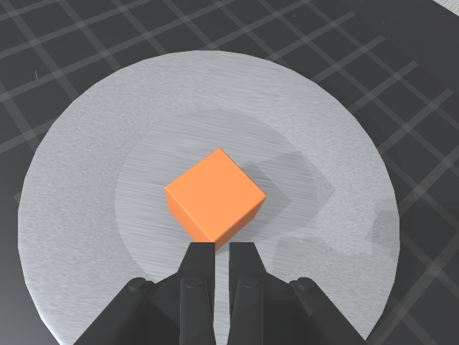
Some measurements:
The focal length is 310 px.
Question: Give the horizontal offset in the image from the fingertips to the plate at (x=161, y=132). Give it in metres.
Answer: left by 0.046

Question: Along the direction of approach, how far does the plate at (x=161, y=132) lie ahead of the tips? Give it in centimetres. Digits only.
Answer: 12.9

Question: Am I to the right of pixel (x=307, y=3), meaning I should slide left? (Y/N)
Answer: N.

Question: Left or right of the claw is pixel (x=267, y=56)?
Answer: right

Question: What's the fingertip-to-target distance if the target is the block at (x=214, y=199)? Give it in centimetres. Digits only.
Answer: 5.7

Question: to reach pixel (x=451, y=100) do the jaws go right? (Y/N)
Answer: Y.

